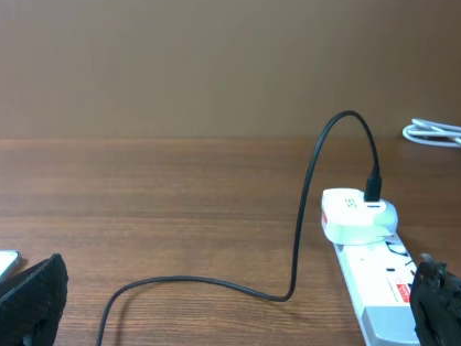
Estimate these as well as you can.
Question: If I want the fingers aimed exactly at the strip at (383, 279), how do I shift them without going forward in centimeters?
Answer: 12.4 cm right; 16.3 cm down

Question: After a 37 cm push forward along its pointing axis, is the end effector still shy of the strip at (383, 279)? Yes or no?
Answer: No

